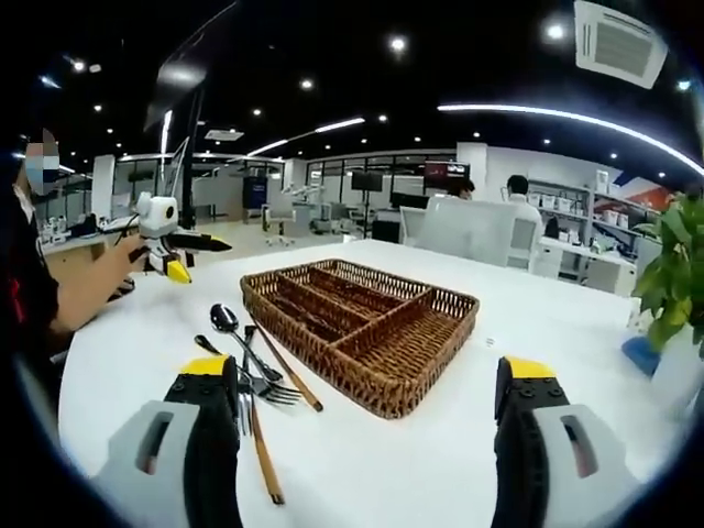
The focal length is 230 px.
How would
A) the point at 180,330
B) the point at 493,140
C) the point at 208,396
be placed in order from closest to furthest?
the point at 208,396
the point at 180,330
the point at 493,140

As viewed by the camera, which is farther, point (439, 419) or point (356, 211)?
point (356, 211)

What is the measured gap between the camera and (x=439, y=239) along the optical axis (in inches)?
41.87

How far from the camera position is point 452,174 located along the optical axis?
2790mm

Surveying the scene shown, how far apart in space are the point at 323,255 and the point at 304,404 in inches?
24.07

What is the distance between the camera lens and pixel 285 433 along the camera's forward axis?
6.22 inches

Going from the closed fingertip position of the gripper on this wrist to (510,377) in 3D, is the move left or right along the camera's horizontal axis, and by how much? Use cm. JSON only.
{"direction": "right", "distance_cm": 5.2}

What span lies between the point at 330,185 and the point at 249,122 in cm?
261.8

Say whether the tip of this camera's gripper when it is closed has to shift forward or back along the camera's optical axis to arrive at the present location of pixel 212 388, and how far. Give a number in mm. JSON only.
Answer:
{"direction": "back", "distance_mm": 61}

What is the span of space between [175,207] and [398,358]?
44.3 centimetres

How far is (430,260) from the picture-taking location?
85.4 cm

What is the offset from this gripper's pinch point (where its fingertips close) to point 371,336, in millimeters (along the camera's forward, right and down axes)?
(155, -3, 47)

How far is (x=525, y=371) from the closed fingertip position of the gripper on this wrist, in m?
0.08

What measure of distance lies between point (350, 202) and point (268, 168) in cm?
230.6

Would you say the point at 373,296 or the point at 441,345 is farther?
the point at 373,296

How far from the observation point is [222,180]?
4.85m

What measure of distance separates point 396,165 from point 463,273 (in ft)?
17.60

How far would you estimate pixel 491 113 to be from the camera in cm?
314.7

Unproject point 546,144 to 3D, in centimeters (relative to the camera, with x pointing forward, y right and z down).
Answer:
(326.0, 372.0, -227.3)

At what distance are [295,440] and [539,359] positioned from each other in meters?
0.36

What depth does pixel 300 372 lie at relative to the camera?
25.0 cm

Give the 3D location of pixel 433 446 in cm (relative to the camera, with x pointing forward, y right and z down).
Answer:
(15.3, 6.4, 17.5)

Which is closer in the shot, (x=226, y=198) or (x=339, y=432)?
(x=339, y=432)

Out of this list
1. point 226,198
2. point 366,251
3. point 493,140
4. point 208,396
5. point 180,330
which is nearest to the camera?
point 208,396

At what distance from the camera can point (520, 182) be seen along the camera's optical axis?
1.74m

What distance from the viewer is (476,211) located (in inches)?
37.34

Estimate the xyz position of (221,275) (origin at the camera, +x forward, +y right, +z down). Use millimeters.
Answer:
(521, -371, 52)
